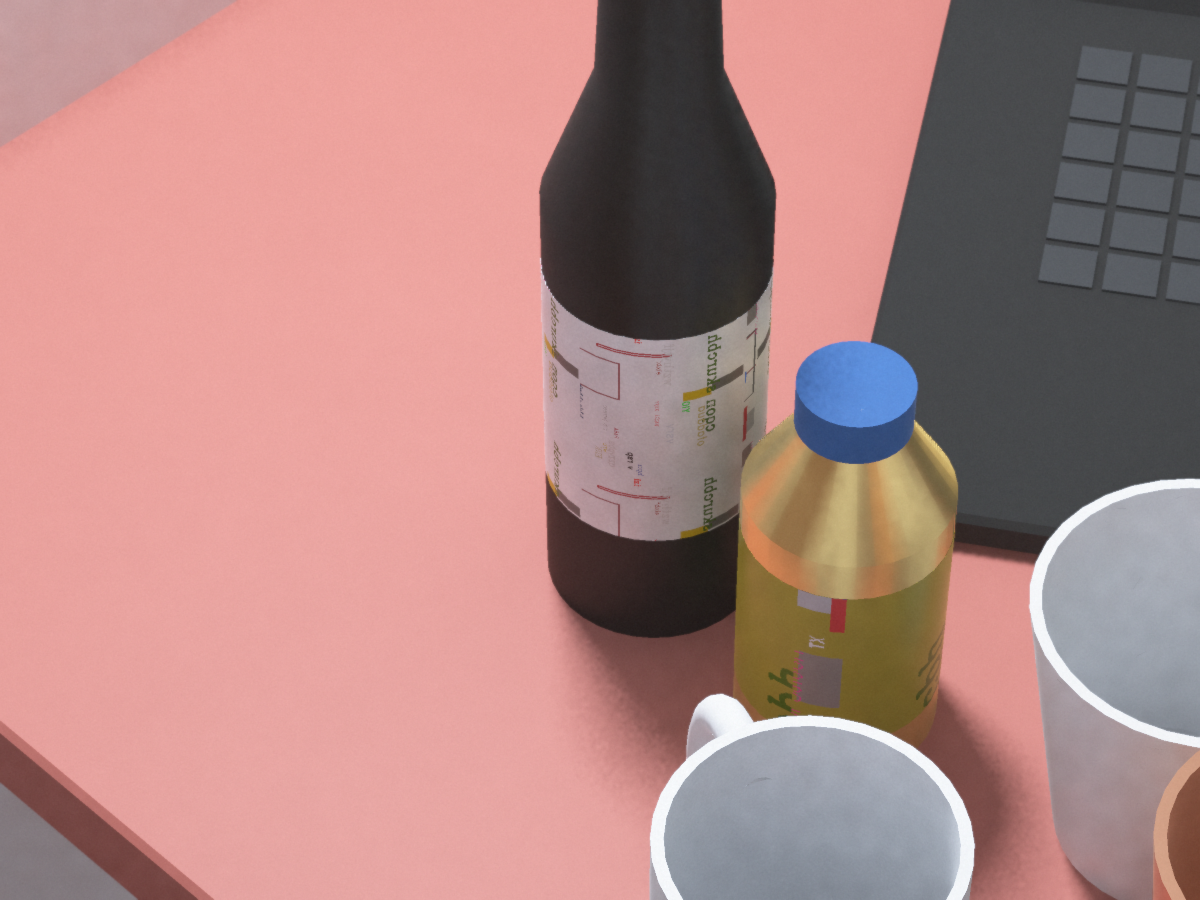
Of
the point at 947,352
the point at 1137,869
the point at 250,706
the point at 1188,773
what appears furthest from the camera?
the point at 947,352

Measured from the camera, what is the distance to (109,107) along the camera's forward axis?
111.6 cm

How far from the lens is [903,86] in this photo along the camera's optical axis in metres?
1.121

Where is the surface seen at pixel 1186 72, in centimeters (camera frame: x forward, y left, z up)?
(110.5, -18.6, 12.0)

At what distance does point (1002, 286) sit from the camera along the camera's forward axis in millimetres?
1039

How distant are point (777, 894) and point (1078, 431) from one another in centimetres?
21.2

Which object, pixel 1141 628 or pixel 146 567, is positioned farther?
pixel 146 567

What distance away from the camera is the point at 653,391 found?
89.0cm

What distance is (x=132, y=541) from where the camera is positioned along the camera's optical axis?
38.82 inches

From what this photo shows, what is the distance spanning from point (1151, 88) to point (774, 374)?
168 millimetres

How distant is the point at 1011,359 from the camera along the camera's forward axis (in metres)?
1.018

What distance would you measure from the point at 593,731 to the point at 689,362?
0.114m

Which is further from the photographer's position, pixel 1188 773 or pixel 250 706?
pixel 250 706

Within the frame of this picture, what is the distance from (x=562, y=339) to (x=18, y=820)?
1.603 feet

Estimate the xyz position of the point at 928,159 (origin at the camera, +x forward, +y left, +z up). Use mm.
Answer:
(1079, -102, 90)

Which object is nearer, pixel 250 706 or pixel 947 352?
pixel 250 706

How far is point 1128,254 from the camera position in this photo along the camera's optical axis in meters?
1.049

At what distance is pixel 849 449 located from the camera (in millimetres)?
853

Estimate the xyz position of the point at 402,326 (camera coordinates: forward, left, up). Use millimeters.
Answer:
(1046, 59, 37)

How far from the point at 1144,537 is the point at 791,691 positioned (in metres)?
0.099

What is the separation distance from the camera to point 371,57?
113.2cm

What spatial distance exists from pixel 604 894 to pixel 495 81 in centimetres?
32.5

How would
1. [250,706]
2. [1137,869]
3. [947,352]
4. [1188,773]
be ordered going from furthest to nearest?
[947,352] → [250,706] → [1137,869] → [1188,773]
